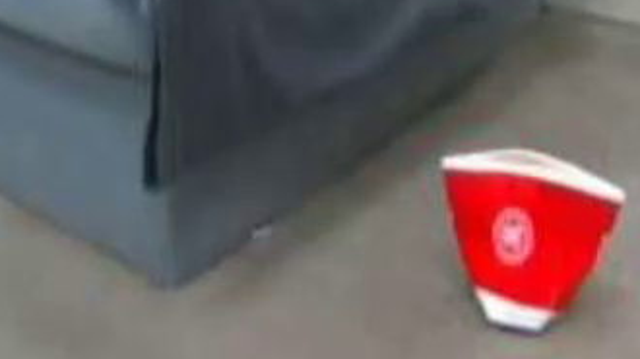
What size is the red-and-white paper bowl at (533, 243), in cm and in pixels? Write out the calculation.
Actual size ≈ 12.8 cm
Edges: (449, 205), (592, 270)
Apparent size = √((592 - 449)² + (270 - 205)²) = 157 px
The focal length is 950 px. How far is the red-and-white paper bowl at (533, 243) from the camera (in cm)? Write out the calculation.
Distance = focal length × actual size / apparent size = 950 × 12.8 / 157 = 77.5 cm
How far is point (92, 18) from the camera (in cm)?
80.0
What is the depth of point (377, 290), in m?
0.89
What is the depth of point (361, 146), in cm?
105.6
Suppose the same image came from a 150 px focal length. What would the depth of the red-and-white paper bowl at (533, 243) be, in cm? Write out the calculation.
Distance = focal length × actual size / apparent size = 150 × 12.8 / 157 = 12.2 cm
